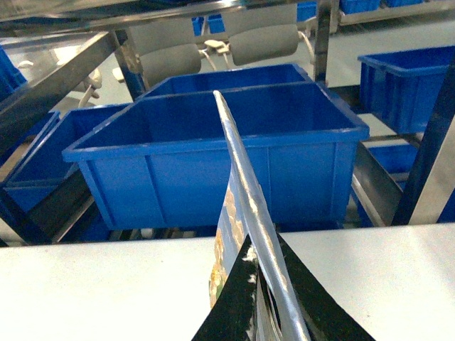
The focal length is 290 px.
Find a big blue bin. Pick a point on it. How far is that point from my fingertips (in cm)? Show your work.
Where the fingertips would meet: at (259, 241), depth ≈ 10.0 cm
Big blue bin: at (286, 72), depth ≈ 95.8 cm
Ahead = object depth - fingertip depth = 95.8 - 10.0 = 85.8 cm
Right of the fingertips ≈ 16.4 cm
Down from the fingertips ≈ -37.3 cm
Total distance = √(ahead² + right² + down²) = √(85.8² + 16.4² + (-37.3)²) = 95.0 cm
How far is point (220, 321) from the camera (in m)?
0.062
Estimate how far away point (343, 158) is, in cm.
42.7
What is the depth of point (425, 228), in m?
0.388
